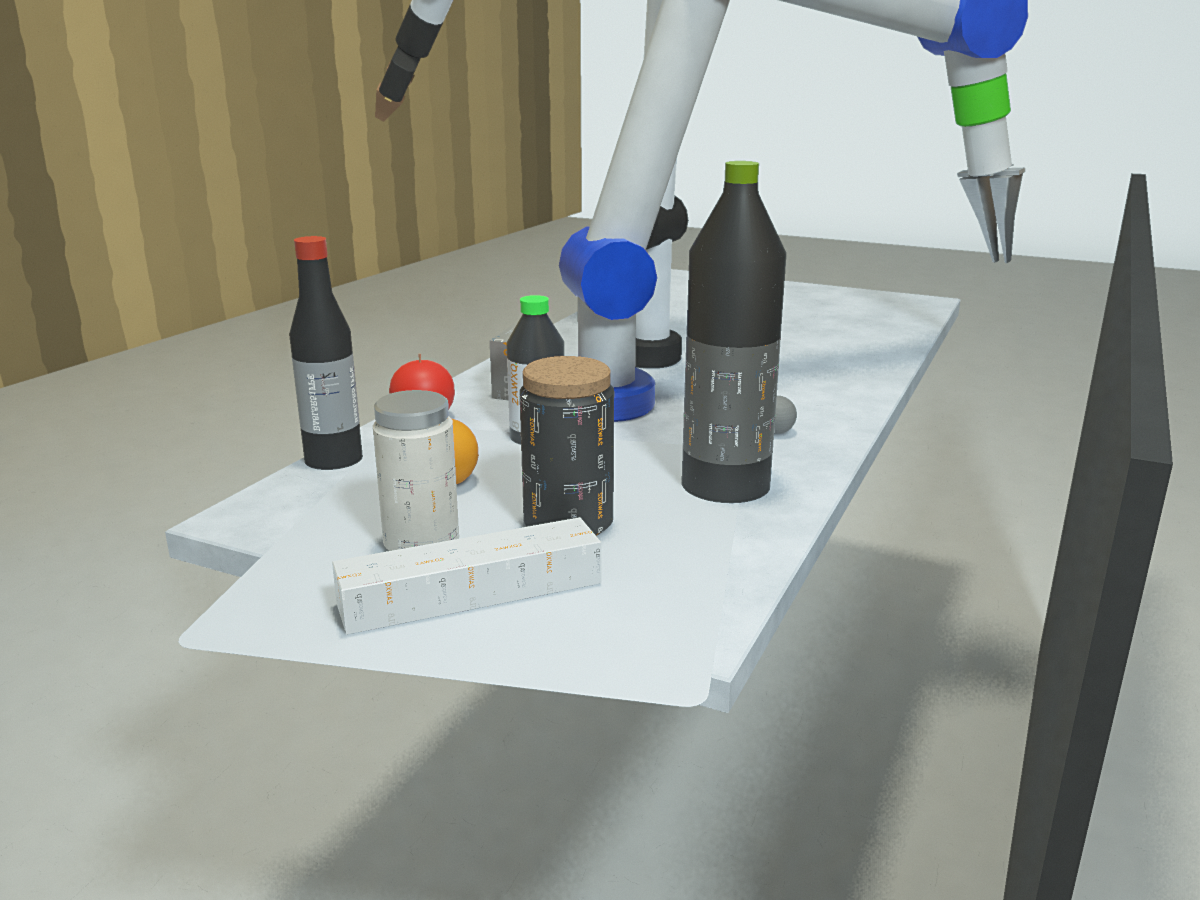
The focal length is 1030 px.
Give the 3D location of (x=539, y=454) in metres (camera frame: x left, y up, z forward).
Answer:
(0.052, -0.004, 0.887)

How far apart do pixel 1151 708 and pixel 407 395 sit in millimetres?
1423

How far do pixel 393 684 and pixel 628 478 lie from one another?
886 mm

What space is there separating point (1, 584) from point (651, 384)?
61.27 inches

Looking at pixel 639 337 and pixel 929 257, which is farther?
pixel 929 257

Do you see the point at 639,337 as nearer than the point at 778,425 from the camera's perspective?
No

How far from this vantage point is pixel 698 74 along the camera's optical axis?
1.094 meters

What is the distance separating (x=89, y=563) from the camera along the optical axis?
7.032 feet

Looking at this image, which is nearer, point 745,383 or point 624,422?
point 745,383

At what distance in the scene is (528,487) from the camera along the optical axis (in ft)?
2.990

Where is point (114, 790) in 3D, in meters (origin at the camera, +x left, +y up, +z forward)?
(0.711, -0.498, 1.515)

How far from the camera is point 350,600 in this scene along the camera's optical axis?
770 millimetres

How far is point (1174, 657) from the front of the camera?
1.828 m

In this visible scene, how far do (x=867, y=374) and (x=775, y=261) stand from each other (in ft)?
1.579

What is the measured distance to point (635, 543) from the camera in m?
0.915

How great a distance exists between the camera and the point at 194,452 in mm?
2688

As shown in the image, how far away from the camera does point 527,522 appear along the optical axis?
0.929 meters

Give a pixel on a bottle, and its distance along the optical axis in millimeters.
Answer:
(733, 345), 930 millimeters
